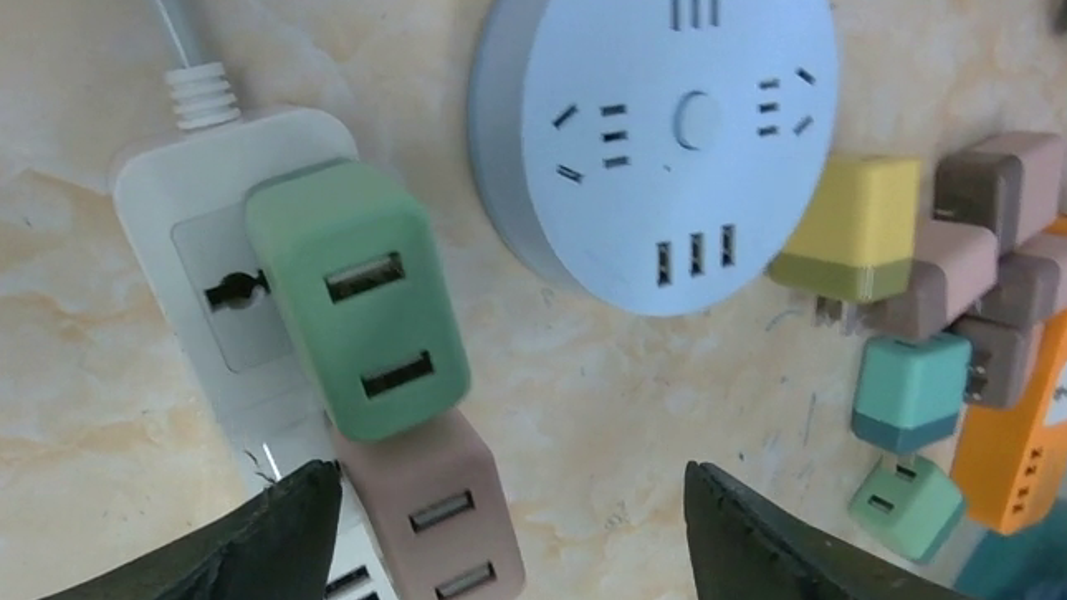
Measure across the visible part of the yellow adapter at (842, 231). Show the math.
True span: about 4.7 cm
Edge pixels: (837, 303), (849, 156)
Span in pixels = sqrt((849 - 837)^2 + (303 - 156)^2) = 147 px
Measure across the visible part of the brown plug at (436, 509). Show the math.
True span: about 2.5 cm
Edge pixels: (376, 536), (499, 483)
Span in pixels = sqrt((499 - 376)^2 + (536 - 483)^2) = 134 px
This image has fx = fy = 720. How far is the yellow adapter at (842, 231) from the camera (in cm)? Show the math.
Distance from the camera = focal length * true span / span in pixels = 720 * 4.7 / 147 = 23.0 cm
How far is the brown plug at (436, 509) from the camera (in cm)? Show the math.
Distance from the camera = focal length * true span / span in pixels = 720 * 2.5 / 134 = 13.4 cm
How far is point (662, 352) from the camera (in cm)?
25.1
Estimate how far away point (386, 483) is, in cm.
12.7
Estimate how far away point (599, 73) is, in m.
0.172
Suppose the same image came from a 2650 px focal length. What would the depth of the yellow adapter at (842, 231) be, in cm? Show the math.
Distance from the camera = focal length * true span / span in pixels = 2650 * 4.7 / 147 = 84.7 cm
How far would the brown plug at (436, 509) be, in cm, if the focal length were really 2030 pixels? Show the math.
Distance from the camera = focal length * true span / span in pixels = 2030 * 2.5 / 134 = 37.9 cm
